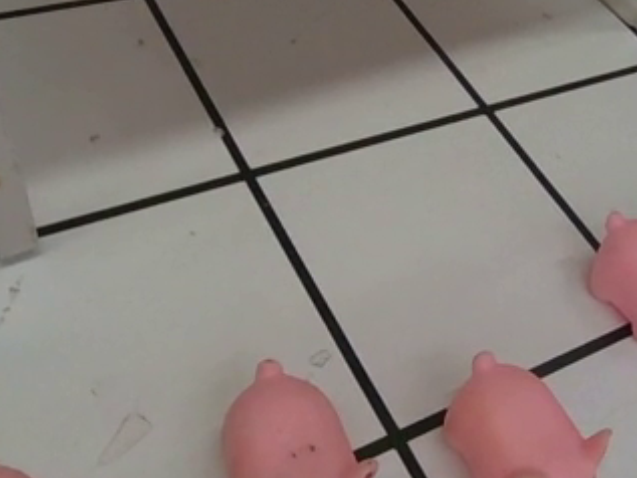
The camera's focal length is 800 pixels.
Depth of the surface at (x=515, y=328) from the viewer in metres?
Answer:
~0.245 m
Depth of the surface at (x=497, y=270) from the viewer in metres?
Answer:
~0.257 m
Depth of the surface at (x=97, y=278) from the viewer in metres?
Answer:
~0.234 m
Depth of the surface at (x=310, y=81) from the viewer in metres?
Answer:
~0.297 m
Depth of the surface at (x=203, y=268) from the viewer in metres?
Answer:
~0.241 m
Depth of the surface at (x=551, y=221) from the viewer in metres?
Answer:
~0.273 m
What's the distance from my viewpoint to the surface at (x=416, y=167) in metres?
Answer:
~0.279 m
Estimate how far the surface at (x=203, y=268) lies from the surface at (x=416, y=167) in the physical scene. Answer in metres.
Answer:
~0.086 m
